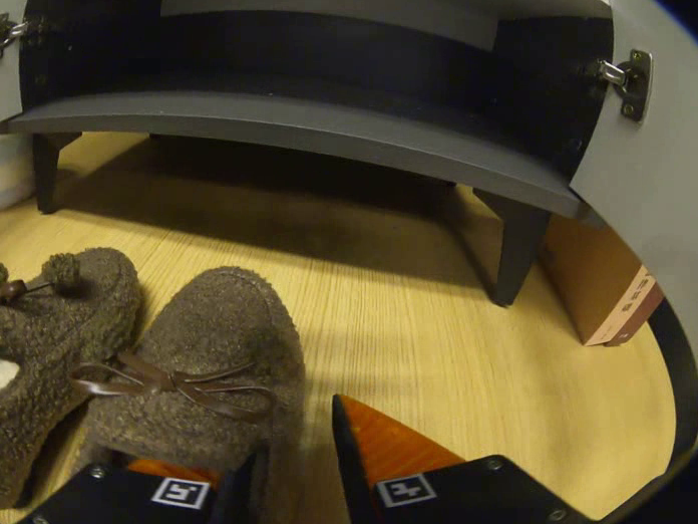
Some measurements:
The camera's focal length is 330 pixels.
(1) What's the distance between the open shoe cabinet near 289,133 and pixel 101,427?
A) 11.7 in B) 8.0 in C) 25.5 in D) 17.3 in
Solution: B) 8.0 in
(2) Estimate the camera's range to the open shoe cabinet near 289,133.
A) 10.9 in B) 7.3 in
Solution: B) 7.3 in
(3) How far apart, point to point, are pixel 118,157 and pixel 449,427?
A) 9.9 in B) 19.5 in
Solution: B) 19.5 in
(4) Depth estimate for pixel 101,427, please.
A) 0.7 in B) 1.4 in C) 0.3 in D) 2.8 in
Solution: D) 2.8 in
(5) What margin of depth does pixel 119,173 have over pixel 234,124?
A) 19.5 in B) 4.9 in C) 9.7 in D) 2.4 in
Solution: B) 4.9 in
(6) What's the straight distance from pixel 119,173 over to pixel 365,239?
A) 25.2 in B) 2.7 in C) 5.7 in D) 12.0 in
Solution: D) 12.0 in
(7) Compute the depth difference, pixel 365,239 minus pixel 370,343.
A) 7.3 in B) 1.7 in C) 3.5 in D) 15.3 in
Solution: C) 3.5 in
